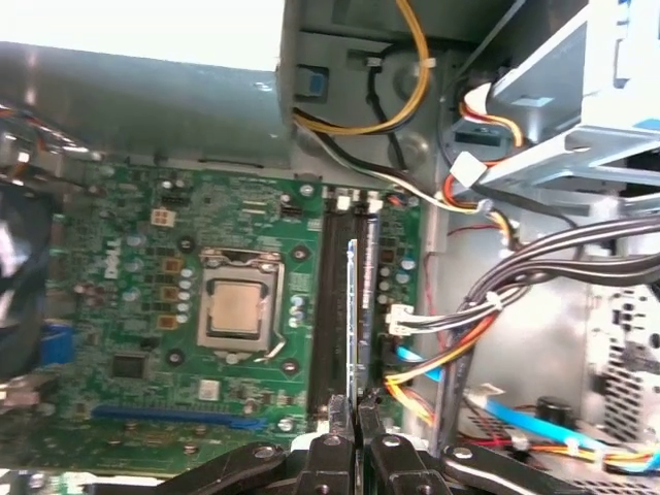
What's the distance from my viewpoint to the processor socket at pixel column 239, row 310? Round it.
~0.27 m

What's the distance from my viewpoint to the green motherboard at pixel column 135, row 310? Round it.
~0.27 m

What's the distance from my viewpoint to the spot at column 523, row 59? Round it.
~0.20 m

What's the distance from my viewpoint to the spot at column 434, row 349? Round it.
~0.29 m

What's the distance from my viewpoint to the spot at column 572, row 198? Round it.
~0.24 m

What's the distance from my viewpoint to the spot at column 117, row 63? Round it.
~0.14 m

